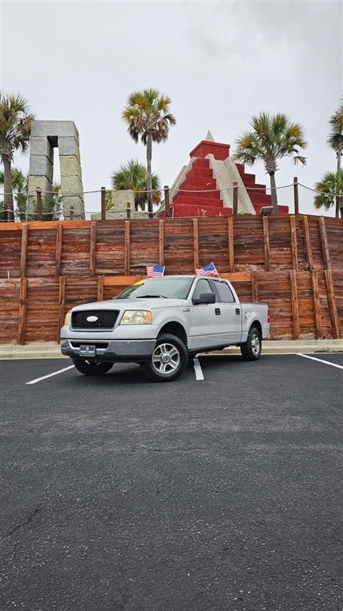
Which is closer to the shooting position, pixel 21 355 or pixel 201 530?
pixel 201 530

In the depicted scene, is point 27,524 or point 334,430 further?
point 334,430

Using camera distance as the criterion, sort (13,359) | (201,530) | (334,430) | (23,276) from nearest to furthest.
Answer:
(201,530) → (334,430) → (13,359) → (23,276)

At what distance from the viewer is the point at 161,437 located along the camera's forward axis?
13.3ft

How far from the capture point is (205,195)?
1007 inches

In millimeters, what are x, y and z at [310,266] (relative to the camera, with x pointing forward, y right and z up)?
(15320, 4796, 1353)

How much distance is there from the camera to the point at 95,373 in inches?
319

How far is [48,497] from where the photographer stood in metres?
2.82

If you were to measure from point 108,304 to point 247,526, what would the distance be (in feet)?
17.0

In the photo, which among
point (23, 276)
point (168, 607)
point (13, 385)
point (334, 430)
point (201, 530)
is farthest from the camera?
point (23, 276)

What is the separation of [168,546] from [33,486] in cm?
120

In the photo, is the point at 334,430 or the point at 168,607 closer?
the point at 168,607

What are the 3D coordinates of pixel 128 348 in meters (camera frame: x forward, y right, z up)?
(6.64, -0.65, -0.63)

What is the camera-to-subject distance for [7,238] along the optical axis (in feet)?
52.2

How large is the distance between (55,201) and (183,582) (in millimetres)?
18158

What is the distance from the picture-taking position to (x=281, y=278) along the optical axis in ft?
49.8

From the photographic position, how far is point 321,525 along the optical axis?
242cm

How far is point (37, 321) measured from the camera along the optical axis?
1527 centimetres

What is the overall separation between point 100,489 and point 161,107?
26.8 m

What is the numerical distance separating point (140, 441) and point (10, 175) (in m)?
23.8

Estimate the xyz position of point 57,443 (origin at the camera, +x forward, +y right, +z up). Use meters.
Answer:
(3.92, -1.00, -1.21)

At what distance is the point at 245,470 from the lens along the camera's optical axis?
3221 millimetres

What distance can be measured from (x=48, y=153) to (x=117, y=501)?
2214 cm
